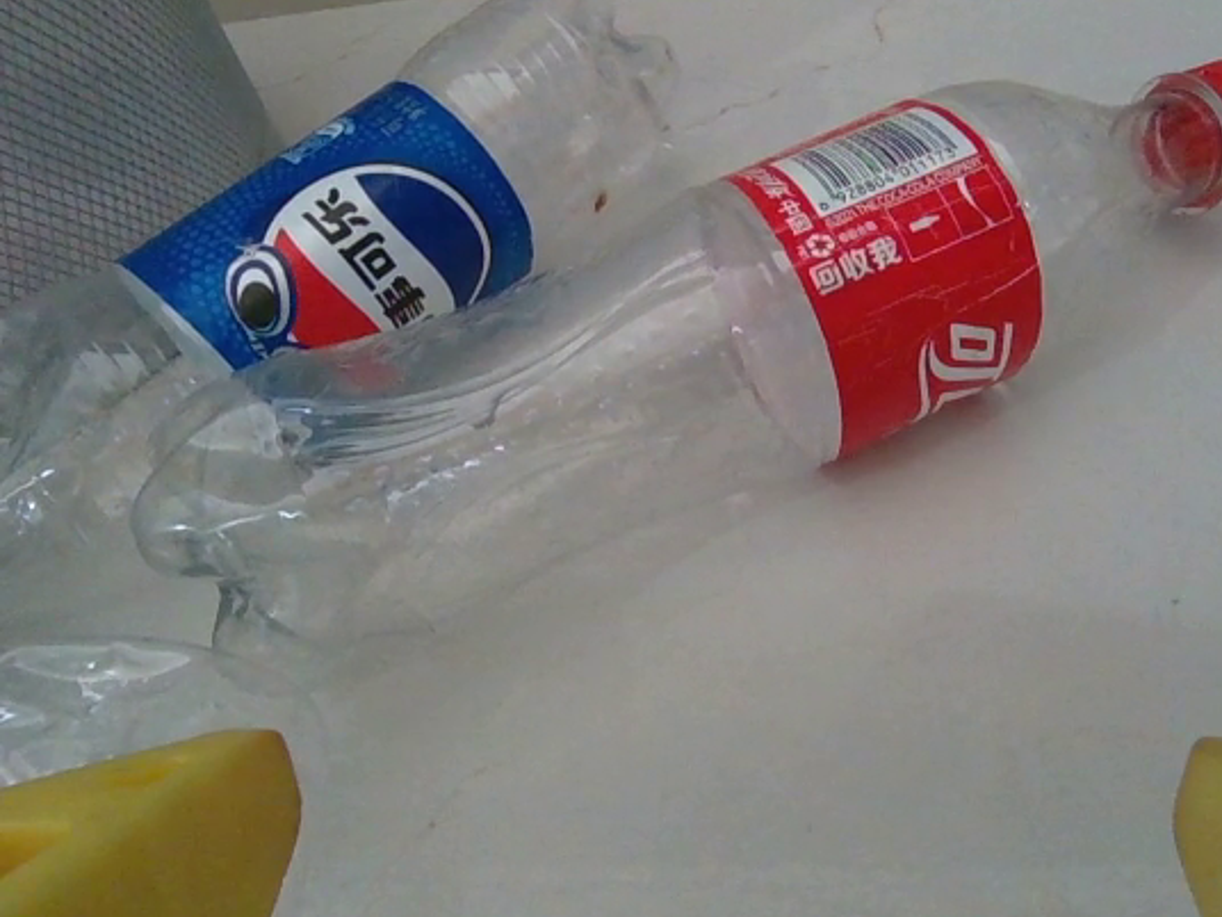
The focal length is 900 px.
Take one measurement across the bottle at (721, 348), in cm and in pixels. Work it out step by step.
True span ≈ 5.7 cm
Edges: (665, 211), (774, 477)
Span in the image = √((774 - 665)² + (477 - 211)²) = 287 px
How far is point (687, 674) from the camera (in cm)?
17.0
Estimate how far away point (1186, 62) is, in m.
0.269
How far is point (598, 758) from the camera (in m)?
0.163
